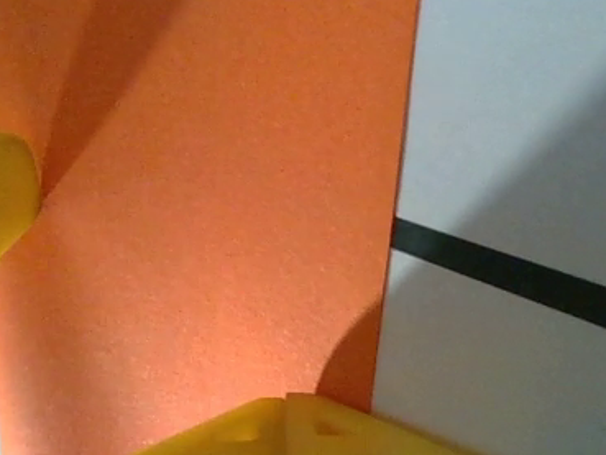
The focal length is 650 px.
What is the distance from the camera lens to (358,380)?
0.281 feet

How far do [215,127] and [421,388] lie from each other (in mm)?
44

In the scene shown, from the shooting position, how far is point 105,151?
109 mm

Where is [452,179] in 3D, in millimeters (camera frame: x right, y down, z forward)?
(16, -5, 69)

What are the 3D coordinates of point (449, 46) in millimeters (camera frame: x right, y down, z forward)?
(15, -18, 65)

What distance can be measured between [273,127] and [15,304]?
0.320ft

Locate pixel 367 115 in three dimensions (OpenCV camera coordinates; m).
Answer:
(0.007, -0.013, 0.074)

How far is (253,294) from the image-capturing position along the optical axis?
0.094 metres

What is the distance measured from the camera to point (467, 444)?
7.6cm

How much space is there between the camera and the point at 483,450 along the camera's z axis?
0.074m

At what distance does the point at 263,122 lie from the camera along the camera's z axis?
8.4 centimetres

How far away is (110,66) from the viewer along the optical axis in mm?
103

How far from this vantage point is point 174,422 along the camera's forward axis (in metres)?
0.118

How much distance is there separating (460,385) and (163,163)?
54mm

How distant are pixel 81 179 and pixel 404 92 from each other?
6.9cm

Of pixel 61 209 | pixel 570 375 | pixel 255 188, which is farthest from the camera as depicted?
pixel 61 209

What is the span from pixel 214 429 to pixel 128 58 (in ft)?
0.187

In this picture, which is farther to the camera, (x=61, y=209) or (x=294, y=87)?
(x=61, y=209)

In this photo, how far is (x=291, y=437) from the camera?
0.255 ft

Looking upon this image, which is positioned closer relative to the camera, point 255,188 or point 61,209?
point 255,188

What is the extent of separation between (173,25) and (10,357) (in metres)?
0.109

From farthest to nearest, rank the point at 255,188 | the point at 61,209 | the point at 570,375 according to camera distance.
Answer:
1. the point at 61,209
2. the point at 255,188
3. the point at 570,375

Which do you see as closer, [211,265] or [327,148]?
[327,148]
